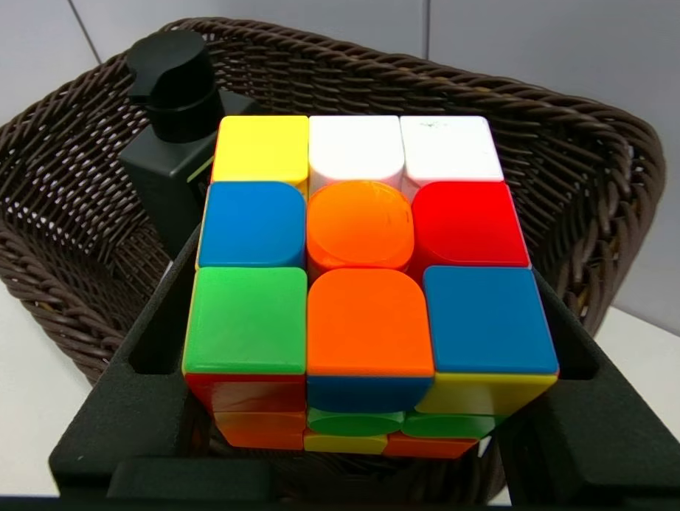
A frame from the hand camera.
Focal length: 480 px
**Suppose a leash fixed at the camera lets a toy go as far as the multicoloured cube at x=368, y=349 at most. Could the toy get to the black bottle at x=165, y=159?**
No.

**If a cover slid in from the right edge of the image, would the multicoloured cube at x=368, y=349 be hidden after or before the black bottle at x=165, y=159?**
Before.

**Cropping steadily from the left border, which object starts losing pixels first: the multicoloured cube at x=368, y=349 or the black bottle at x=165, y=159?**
The black bottle.

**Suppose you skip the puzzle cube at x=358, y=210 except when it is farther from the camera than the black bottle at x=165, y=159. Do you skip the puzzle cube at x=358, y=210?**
Yes.

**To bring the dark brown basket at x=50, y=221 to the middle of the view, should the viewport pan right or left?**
Left.

